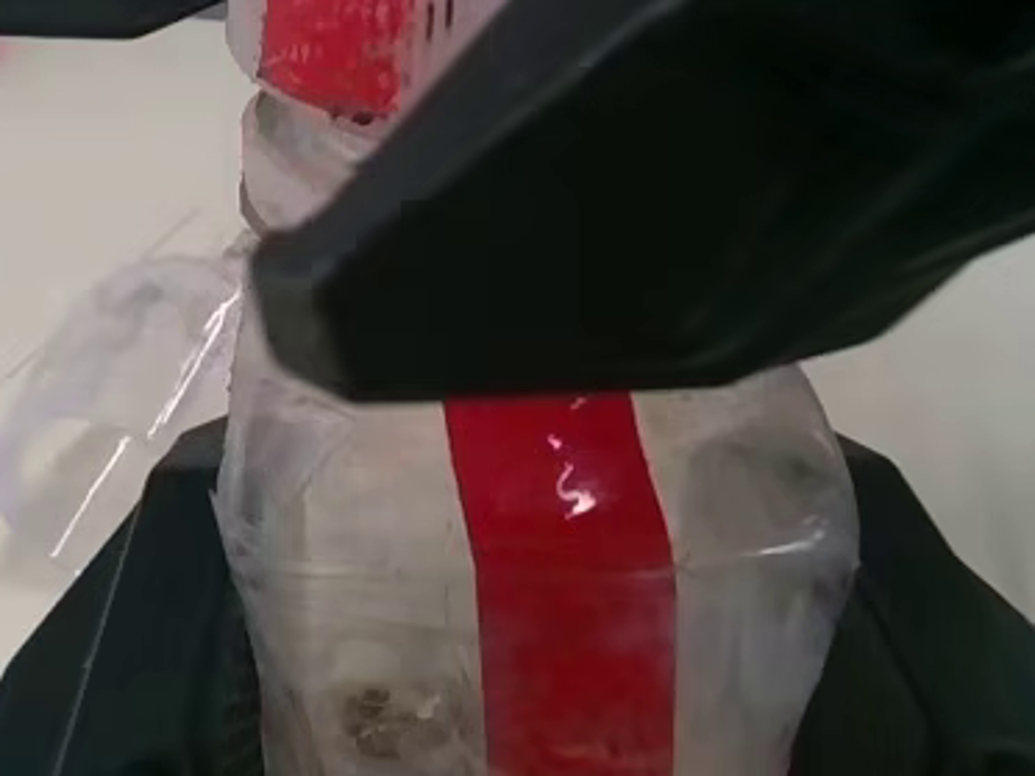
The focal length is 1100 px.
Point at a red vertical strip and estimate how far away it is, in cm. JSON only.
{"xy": [577, 591], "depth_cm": 6.1}
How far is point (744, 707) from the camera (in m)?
0.065
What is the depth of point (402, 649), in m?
0.064
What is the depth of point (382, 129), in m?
0.062
